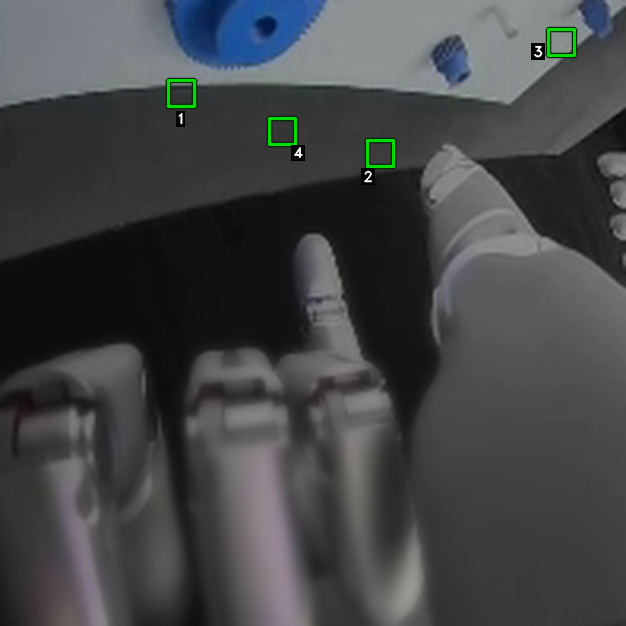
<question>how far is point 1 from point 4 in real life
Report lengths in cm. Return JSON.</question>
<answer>{"value_cm": 8.2}</answer>
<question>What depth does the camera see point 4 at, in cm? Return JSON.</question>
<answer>{"value_cm": 26.0}</answer>
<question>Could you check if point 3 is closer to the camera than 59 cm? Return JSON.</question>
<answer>{"value": true}</answer>
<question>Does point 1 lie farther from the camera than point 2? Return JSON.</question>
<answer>{"value": false}</answer>
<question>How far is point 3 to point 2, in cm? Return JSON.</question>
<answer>{"value_cm": 17.0}</answer>
